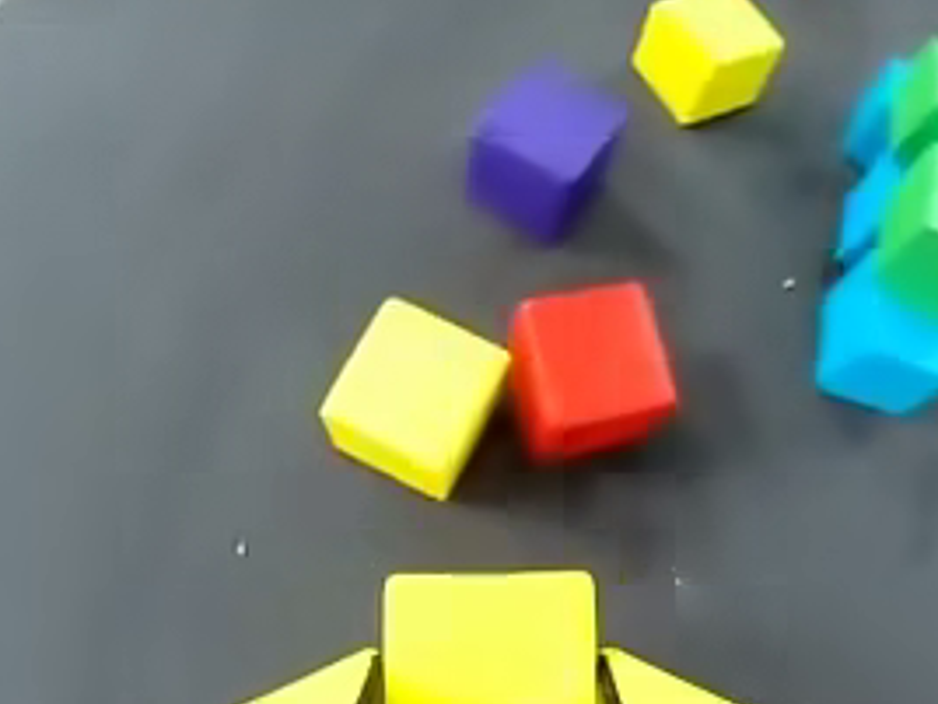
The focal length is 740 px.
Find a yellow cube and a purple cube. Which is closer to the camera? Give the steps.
Yellow cube: pixel (411, 397), depth ~ 15.1 cm
Purple cube: pixel (544, 138), depth ~ 17.5 cm
Comparison: 15.1 < 17.5
Answer: yellow cube
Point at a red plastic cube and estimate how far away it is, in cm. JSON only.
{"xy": [589, 373], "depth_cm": 15.8}
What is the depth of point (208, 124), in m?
0.205
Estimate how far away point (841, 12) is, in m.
0.250
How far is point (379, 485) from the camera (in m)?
0.177
